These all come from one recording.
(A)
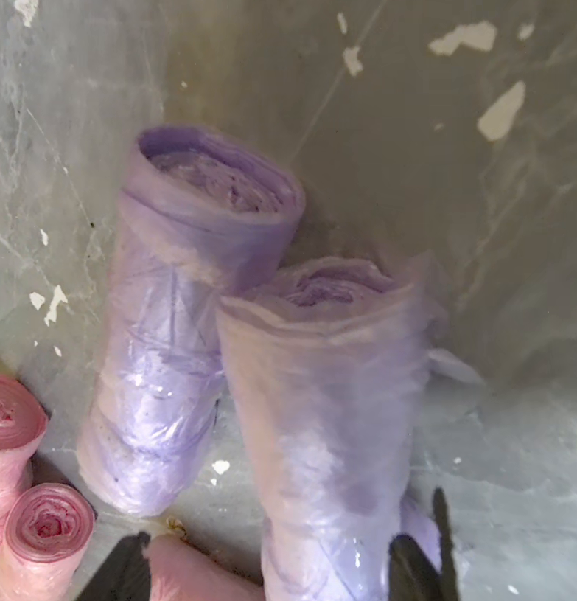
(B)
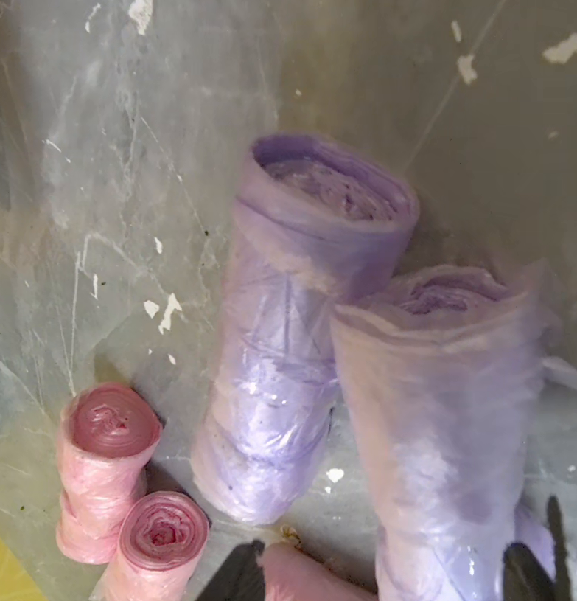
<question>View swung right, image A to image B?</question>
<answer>No.</answer>
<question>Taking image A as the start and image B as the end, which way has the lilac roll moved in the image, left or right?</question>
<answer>Right.</answer>
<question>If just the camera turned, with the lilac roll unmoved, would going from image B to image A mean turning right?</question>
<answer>Yes.</answer>
